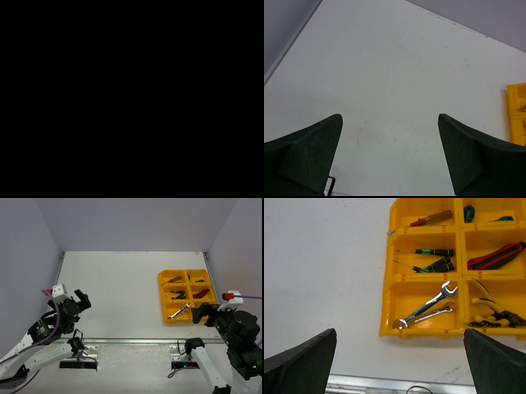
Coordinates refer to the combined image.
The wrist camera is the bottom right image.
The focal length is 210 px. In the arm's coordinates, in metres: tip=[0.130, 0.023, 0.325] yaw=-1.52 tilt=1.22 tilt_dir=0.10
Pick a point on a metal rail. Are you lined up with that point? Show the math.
Metal rail: at (389, 386)
Going straight down, the gripper lands at: (424, 367)
Gap right in the picture ≈ -0.078 m
Gap up in the picture ≈ -0.038 m
Picture right, in the arm's axes = (cos(yaw), sin(yaw)) = (cos(-1.52), sin(-1.52)) = (0.051, -0.999)
Picture up, in the arm's axes = (-sin(yaw), cos(yaw)) = (0.999, 0.051)
Move = gap right × picture right + gap up × picture up = -0.078 × (0.051, -0.999) + (-0.038) × (0.999, 0.051) = (-0.042, 0.076) m
Target = tip + move = (0.130, 0.023) + (-0.042, 0.076) = (0.088, 0.099) m
Distance to move = √((-0.042)² + 0.076²) = 0.087 m
Lined up (within 0.02 m)? 0.087 ≥ 0.02, so no
